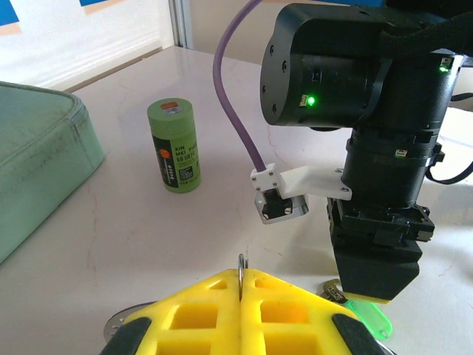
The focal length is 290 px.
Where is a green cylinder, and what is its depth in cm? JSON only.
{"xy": [170, 115], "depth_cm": 30.7}
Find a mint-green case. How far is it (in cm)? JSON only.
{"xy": [52, 151], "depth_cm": 32.1}
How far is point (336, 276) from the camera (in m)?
0.284
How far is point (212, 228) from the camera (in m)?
0.328
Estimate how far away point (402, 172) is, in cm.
17.5
